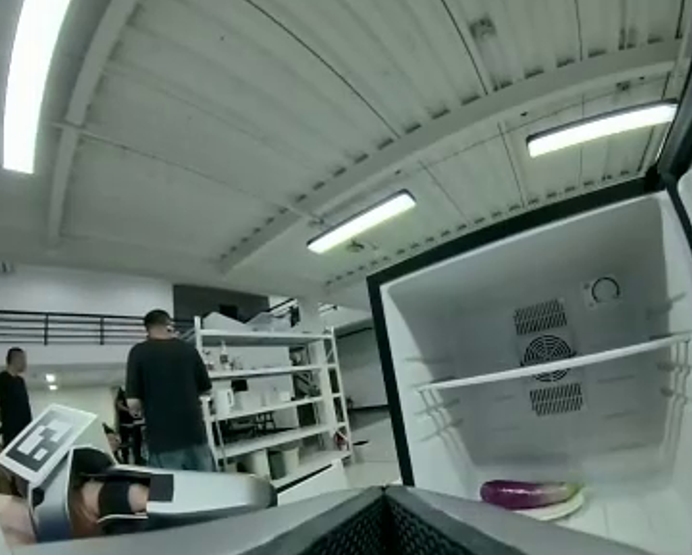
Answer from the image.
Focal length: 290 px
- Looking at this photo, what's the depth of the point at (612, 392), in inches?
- I'd estimate 12.4 in.
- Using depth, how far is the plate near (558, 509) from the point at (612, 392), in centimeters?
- Somewhere around 20.5 cm.
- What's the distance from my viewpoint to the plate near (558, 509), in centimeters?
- That's 27.1 cm.
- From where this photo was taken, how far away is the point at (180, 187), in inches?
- Estimated at 86.9 in.
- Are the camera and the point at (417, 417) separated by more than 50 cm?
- no
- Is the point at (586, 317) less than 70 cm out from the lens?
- yes
